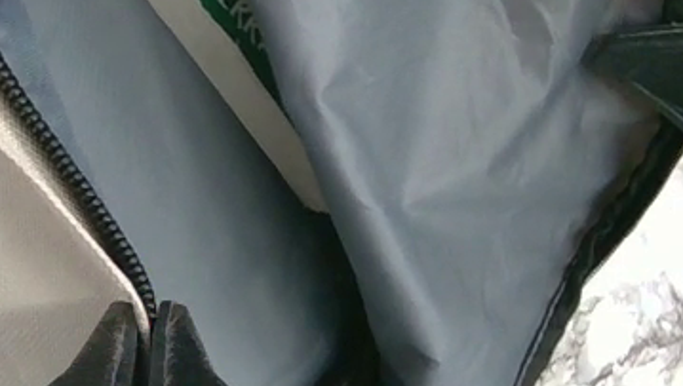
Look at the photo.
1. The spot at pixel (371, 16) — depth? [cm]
Approximately 23.8 cm.
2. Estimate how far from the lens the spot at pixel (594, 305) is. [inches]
Approximately 21.1 in.
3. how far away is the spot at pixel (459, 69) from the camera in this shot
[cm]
Approximately 26.3 cm.
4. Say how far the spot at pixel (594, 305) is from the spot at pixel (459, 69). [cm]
Approximately 31.5 cm.
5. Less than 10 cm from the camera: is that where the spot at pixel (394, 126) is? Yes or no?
No.
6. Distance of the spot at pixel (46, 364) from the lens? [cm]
Approximately 14.6 cm.
